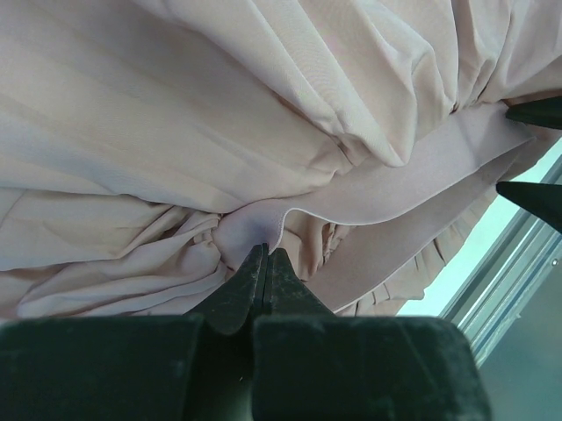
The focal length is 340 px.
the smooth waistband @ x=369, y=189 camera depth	18.9 centimetres
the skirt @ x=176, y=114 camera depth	13.8 centimetres
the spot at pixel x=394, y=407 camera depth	2.9 centimetres
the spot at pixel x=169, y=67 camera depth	12.9 centimetres
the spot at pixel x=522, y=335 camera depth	42.9 centimetres
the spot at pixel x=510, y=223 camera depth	36.3 centimetres
